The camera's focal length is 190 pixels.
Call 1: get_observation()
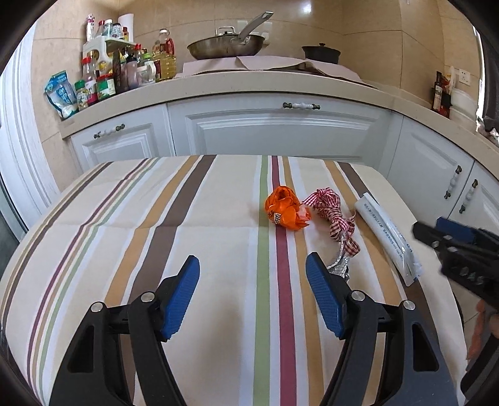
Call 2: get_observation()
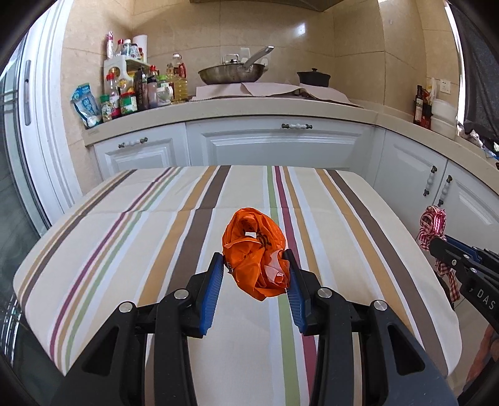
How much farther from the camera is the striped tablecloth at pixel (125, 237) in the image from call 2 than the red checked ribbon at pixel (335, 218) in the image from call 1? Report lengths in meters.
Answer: 0.058 m.
